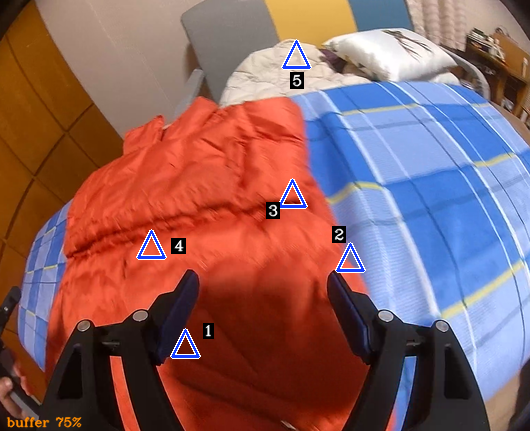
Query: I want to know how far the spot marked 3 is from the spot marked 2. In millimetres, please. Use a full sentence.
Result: The distance of the spot marked 3 from the spot marked 2 is about 83 mm.
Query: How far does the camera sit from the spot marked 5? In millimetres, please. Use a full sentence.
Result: From the viewpoint of this photo, the spot marked 5 is 653 mm away.
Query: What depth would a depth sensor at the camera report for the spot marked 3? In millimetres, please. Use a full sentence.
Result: The estimated depth of the spot marked 3 from the camera is 198 mm.
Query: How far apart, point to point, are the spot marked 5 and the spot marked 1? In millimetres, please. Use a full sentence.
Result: Measured point to point, the spot marked 5 and the spot marked 1 are 912 mm apart.
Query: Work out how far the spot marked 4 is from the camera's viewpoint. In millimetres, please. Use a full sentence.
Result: Looking through the camera, the spot marked 4 is about 204 mm away.
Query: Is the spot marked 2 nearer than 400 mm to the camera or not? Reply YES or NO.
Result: YES
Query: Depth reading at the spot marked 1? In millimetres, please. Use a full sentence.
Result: As far as I can tell, the spot marked 1 is 147 mm from the camera.
